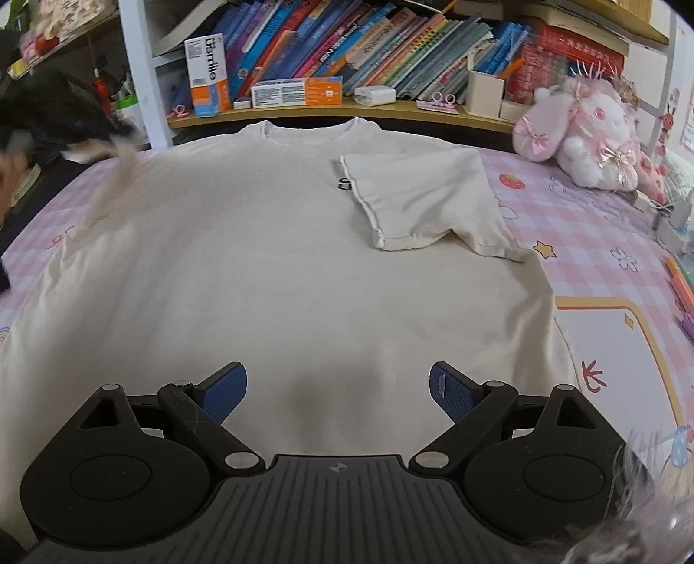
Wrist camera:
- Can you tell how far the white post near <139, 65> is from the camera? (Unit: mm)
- 368mm.
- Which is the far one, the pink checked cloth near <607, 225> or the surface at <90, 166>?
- The surface at <90, 166>.
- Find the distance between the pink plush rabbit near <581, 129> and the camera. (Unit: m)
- 0.32m.
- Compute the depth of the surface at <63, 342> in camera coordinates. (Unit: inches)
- 8in.
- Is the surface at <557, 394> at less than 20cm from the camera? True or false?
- True.
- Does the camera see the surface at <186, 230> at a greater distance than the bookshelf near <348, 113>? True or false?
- False.
